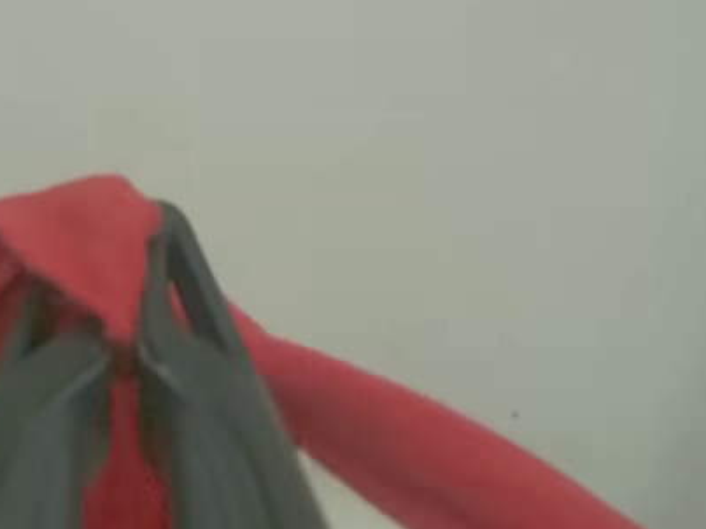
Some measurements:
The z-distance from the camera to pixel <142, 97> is 38.0 cm.
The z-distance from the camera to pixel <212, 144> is 41.1 cm.
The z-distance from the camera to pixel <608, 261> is 62.6 cm.
